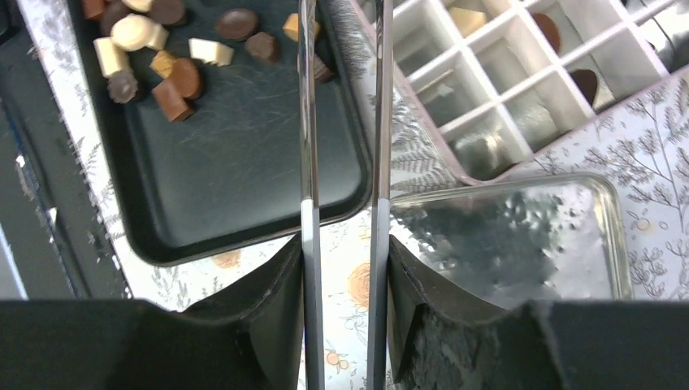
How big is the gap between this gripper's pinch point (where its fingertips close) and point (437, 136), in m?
0.125

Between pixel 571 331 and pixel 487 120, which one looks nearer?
pixel 571 331

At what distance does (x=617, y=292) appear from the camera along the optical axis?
0.270 metres

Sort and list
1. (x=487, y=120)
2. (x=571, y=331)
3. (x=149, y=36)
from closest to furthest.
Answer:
(x=571, y=331), (x=487, y=120), (x=149, y=36)

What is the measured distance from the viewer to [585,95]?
0.828 ft

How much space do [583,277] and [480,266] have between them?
0.256 feet

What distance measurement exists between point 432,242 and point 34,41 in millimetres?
457

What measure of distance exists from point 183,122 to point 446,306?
33.4 cm

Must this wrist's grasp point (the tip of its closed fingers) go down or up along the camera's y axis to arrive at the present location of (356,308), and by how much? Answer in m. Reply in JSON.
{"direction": "down", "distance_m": 0.079}

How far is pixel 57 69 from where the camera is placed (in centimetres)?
36.4

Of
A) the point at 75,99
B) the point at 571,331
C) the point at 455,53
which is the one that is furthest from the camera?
the point at 75,99

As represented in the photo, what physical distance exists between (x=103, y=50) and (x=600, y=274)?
0.476 m

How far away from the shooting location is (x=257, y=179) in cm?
32.5

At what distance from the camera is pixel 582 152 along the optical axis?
27.4 cm

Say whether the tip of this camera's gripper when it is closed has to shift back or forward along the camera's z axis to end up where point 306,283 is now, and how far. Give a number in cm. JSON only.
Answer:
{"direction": "back", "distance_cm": 3.5}

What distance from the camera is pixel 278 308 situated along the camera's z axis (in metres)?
0.078

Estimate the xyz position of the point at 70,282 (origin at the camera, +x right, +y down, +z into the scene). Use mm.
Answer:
(-293, 88, 367)

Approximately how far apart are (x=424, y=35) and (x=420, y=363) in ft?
0.918

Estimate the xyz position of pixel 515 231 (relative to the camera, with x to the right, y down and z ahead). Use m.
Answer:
(0.135, 0.026, 0.281)

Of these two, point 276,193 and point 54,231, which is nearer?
point 276,193

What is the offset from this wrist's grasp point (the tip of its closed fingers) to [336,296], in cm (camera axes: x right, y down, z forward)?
(-0.9, 6.9, 16.6)

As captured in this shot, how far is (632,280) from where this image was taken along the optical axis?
0.269m

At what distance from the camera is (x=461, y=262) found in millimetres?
291

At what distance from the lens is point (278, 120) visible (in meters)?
0.319

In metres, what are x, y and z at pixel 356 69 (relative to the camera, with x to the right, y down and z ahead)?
(0.007, -0.113, 0.305)

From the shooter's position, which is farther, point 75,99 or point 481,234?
point 75,99

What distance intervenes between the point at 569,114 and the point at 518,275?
128 millimetres
